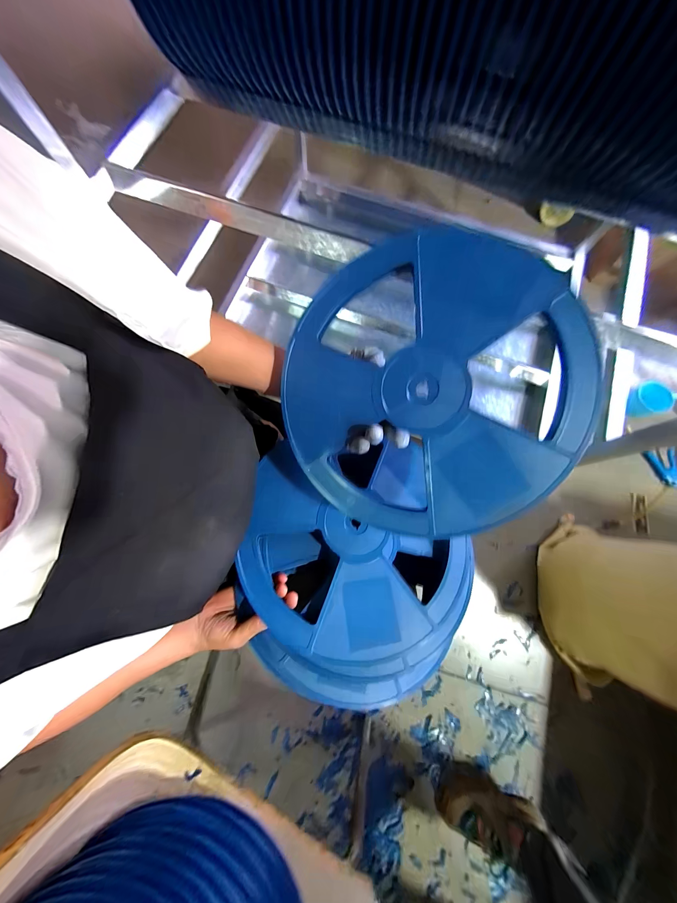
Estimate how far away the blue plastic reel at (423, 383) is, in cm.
31.5
